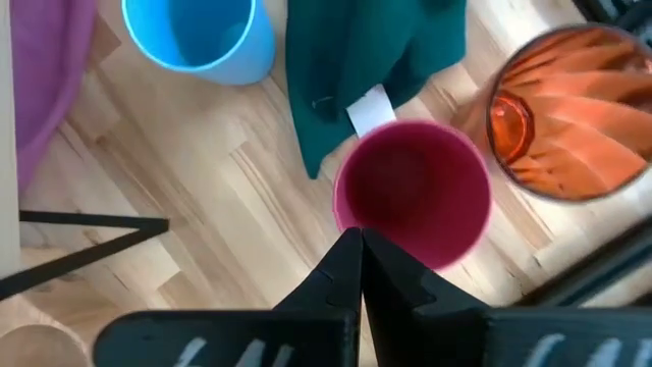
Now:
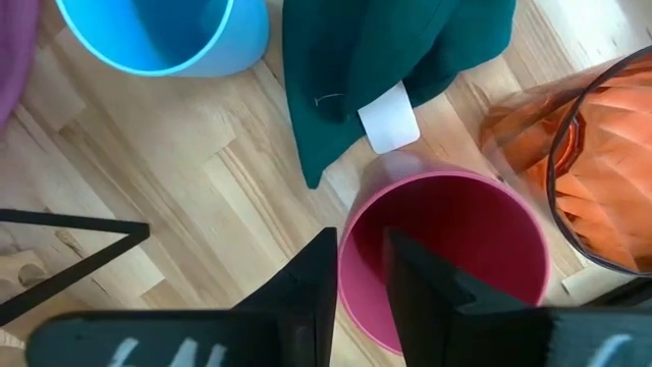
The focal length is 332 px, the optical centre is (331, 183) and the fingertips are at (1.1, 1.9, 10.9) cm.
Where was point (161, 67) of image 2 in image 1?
[189, 65]
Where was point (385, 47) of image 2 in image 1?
[367, 54]
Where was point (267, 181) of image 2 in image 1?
[273, 177]
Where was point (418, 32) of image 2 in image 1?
[391, 42]
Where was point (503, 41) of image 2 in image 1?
[460, 50]
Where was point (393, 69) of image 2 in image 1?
[373, 72]
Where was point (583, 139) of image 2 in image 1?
[534, 128]
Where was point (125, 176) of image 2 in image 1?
[151, 178]
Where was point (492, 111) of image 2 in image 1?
[458, 109]
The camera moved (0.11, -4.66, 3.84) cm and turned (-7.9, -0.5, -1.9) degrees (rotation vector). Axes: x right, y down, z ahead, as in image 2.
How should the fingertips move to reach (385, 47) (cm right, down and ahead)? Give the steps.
In image 1: (367, 54)
Lens distortion: small
Without the rotation = (367, 54) rotated by (7.9, 0.5, 1.9) degrees = (378, -1)
Parallax in y = -1 − 47 = -48 px
Pixels from centre = -1 − 183 = -184 px
Depth = (focal length × move down − pixels from centre × move ahead) / parallax = (332 × (-4.66) − (-184) × 3.84) / (-48) = (-1547.12 − (-706.56)) / (-48) = -840.56 / (-48) = 17.5 cm
Right of the camera = (x − centre x) × depth / focal length = (385 − 331) × 17.5 / 332 = 2.8 cm
Down from the camera = (y − centre y) × depth / focal length = (47 − 183) × 17.5 / 332 = -7.2 cm
From the fingertips = (right, down, depth) − fingertips = (2.8, -7.2, 17.5) − (1.1, 1.9, 10.9) = (1.7, -9.1, 6.6) cm
Between the fingers? no
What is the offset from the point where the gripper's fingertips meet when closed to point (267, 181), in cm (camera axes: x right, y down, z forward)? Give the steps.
In image 1: (273, 177)
Lens distortion: small
Without the rotation = (273, 177) rotated by (7.9, 0.5, 1.9) degrees = (276, 129)
Parallax in y = 129 − 181 = -52 px
Pixels from centre = 129 − 183 = -54 px
Depth = (focal length × move down − pixels from centre × move ahead) / parallax = (332 × (-4.66) − (-54) × 3.84) / (-52) = (-1547.12 − (-207.36)) / (-52) = -1339.76 / (-52) = 25.8 cm
Right of the camera = (x − centre x) × depth / focal length = (267 − 331) × 25.8 / 332 = -5.0 cm
Down from the camera = (y − centre y) × depth / focal length = (181 − 183) × 25.8 / 332 = -0.2 cm
From the fingertips = (right, down, depth) − fingertips = (-5.0, -0.2, 25.8) − (1.1, 1.9, 10.9) = (-6.1, -2.1, 14.9) cm
Between the fingers? no
